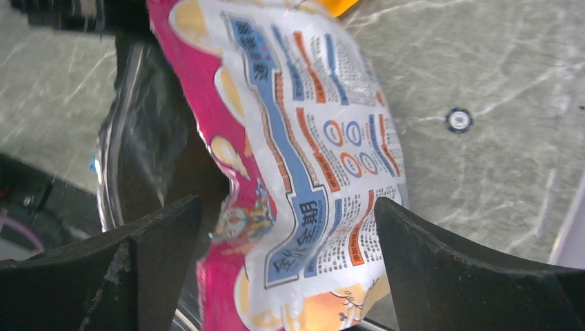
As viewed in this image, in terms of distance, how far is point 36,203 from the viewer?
19.18 inches

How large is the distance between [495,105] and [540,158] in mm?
101

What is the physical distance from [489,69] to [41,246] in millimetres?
760

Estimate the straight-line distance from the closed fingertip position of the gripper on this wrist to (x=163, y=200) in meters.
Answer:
0.08

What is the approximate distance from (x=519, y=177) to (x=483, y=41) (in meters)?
0.21

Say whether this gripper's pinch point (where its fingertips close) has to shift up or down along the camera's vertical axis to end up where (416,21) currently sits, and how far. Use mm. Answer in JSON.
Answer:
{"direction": "up", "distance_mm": 239}

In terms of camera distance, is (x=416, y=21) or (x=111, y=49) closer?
(x=416, y=21)

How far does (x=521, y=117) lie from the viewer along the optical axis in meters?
0.44

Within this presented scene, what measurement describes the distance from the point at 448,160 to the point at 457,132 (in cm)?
4.4

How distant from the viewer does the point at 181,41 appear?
164mm

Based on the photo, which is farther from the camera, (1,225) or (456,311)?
(1,225)

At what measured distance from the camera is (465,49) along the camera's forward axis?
45.3 cm

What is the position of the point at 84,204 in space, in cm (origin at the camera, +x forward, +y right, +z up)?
(48.7, -35.1, -6.6)

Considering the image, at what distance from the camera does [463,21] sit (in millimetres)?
455

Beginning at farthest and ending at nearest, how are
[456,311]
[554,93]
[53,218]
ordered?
[53,218] > [554,93] > [456,311]

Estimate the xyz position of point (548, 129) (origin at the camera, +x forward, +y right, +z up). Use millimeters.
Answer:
(438, 370, 51)

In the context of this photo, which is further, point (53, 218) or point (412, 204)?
point (53, 218)

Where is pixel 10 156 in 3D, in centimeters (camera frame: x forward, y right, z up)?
(50.3, -48.9, 1.3)

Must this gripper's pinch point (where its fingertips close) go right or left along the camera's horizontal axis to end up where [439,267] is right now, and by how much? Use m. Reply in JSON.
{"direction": "right", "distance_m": 0.044}

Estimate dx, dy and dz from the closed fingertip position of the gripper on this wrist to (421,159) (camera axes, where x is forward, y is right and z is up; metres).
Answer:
(0.300, 0.192, 0.025)

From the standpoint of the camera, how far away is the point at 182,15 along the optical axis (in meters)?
0.17

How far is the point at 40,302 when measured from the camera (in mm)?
58

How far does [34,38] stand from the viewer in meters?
0.51

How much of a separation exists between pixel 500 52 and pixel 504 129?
119 mm

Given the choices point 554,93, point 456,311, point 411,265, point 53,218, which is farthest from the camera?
point 53,218

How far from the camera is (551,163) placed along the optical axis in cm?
43.5

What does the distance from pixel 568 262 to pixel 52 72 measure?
867mm
